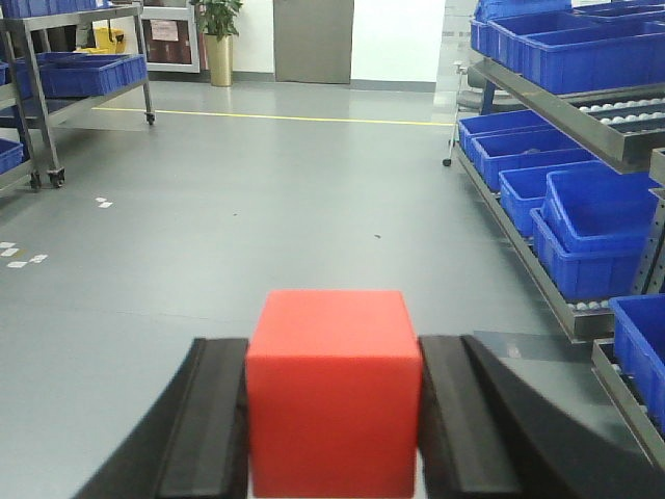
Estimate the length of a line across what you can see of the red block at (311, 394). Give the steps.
True span ≈ 3.2 cm
Endpoints: (248, 394), (419, 394)
Span in the image = 419 - 248 = 171 px
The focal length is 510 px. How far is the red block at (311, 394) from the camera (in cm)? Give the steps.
Depth = focal length · true span / span in the image = 510 · 3.2 / 171 = 9.5 cm
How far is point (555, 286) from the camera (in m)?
1.611
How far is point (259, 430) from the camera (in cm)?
9.9
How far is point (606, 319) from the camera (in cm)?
146.9
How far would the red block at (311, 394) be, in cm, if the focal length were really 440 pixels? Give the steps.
Depth = focal length · true span / span in the image = 440 · 3.2 / 171 = 8.2 cm
